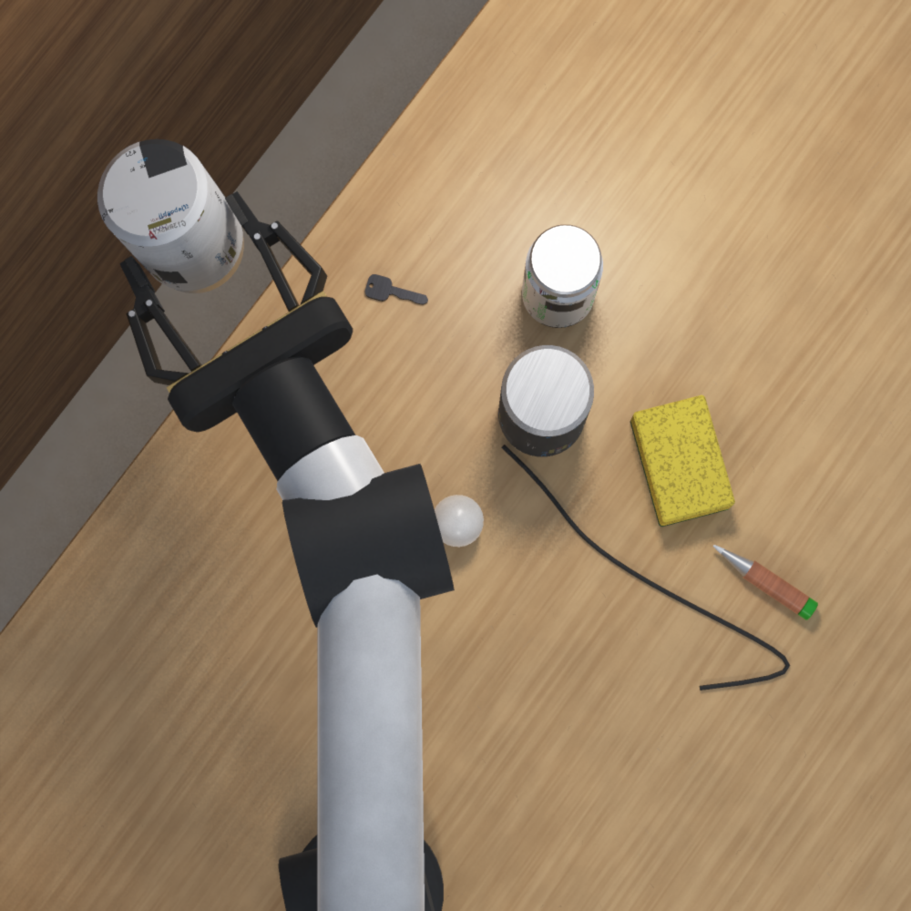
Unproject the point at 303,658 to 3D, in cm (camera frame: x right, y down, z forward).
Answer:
(-12.6, 16.9, 159.4)

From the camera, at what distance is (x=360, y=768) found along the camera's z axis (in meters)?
1.287

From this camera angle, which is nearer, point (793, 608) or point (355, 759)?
point (355, 759)

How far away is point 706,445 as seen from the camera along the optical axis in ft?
5.216

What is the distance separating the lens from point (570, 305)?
1.557 m

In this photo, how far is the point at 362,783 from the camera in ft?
4.214

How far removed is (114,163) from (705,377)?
54.4 cm

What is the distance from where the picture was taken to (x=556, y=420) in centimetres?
151.5

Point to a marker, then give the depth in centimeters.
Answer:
(772, 584), 158.7 centimeters

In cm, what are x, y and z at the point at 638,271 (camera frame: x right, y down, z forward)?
(15.7, -15.9, 164.8)

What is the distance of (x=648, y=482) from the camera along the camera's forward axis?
1610 mm

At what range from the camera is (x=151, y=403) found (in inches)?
89.74

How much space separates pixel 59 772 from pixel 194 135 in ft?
2.545

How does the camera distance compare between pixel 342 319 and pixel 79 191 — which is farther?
pixel 79 191

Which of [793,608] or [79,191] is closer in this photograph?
[793,608]

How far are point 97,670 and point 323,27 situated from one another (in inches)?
36.69

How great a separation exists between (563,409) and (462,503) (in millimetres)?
125

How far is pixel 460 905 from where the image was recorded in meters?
1.562
